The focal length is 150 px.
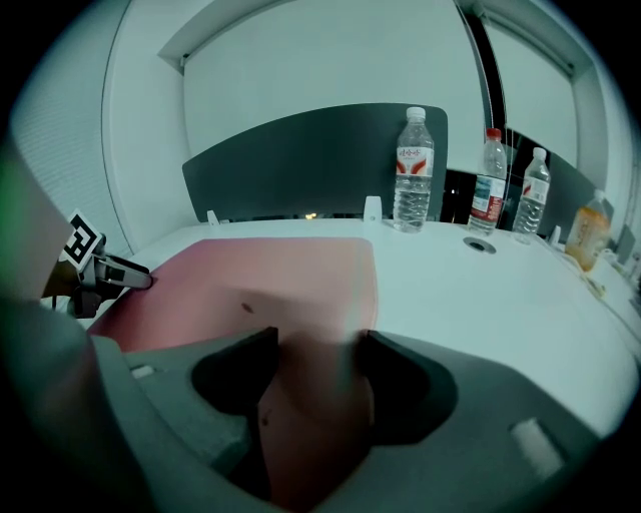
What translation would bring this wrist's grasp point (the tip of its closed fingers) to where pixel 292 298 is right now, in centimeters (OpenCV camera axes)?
(-2.3, -0.7, 4.6)

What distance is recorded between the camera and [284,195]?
36.7cm

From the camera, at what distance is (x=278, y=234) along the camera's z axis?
1.047 ft

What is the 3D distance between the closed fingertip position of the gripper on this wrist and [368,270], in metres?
0.107

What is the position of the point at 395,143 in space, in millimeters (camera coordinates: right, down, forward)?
(146, -219, 242)

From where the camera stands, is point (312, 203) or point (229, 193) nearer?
point (312, 203)

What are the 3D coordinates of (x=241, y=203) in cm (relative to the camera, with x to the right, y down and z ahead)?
(-24.1, -15.3, 41.5)

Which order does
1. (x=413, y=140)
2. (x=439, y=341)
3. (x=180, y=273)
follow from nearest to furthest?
(x=439, y=341) → (x=413, y=140) → (x=180, y=273)

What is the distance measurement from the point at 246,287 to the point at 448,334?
21.5 cm

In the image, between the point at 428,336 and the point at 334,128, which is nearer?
the point at 428,336

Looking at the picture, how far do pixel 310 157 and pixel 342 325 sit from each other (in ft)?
1.081

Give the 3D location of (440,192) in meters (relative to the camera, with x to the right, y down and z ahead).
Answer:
(0.255, -0.132, 0.262)

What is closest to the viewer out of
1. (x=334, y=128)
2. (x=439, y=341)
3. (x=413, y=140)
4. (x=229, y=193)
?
(x=439, y=341)

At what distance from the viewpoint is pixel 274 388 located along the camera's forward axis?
7.7cm

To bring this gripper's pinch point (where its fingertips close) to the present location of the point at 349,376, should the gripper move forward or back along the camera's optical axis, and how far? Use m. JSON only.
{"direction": "back", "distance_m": 0.026}

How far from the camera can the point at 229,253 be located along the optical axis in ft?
0.841

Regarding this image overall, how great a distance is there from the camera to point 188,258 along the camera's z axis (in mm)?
265

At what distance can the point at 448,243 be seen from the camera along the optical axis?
0.221 meters

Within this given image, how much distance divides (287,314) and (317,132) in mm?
341

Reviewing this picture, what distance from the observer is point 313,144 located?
284 mm

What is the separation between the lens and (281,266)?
0.208 metres

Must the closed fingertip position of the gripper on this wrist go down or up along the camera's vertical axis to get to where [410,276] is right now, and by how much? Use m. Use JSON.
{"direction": "up", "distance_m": 0.027}

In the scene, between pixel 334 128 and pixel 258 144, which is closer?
pixel 334 128

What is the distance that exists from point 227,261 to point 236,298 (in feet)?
0.350

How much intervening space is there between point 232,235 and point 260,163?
19.7 cm

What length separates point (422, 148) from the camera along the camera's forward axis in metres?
0.187

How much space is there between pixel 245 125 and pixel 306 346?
713mm
